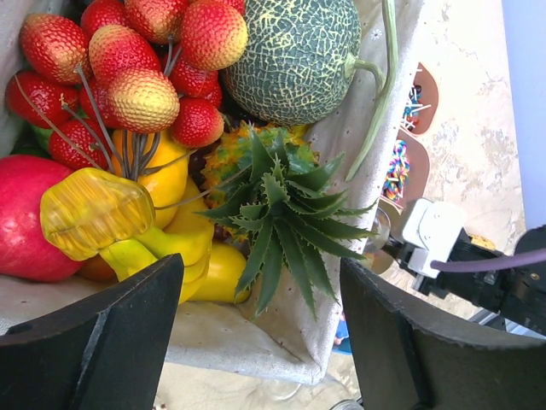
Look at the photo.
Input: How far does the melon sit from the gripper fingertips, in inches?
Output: The separation between the fingertips and the melon measures 5.7 in.
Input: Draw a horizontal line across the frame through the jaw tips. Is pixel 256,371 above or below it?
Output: Pixel 256,371 appears below the jaw tips in the frame.
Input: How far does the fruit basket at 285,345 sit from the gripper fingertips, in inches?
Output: The separation between the fingertips and the fruit basket at 285,345 measures 4.9 in.
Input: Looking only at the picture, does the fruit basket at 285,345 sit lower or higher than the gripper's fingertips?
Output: In the picture, the fruit basket at 285,345 appears lower than the gripper's fingertips.
